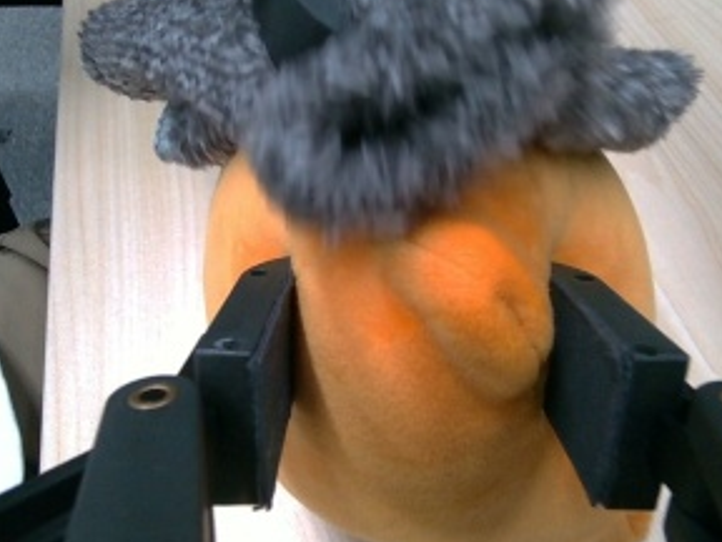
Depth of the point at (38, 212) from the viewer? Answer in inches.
41.7 inches
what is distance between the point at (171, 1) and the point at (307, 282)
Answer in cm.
7.5 centimetres
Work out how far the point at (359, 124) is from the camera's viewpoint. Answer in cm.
6.9 centimetres
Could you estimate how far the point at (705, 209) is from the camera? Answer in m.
0.231 metres
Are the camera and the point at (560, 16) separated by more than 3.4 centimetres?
yes
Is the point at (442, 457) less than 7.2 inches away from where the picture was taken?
yes
